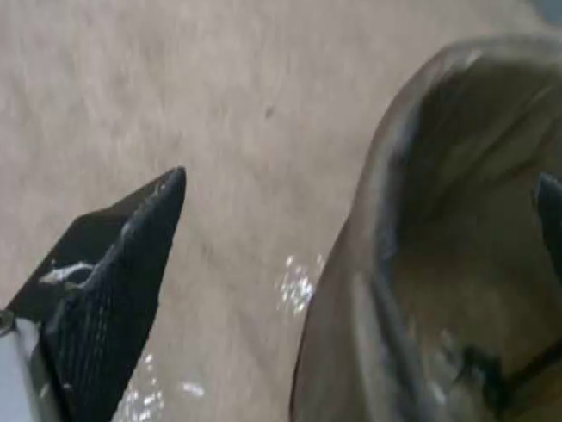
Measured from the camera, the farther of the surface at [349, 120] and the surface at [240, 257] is the surface at [349, 120].
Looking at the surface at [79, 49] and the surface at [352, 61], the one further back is the surface at [352, 61].
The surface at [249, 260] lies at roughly 403 millimetres from the camera.
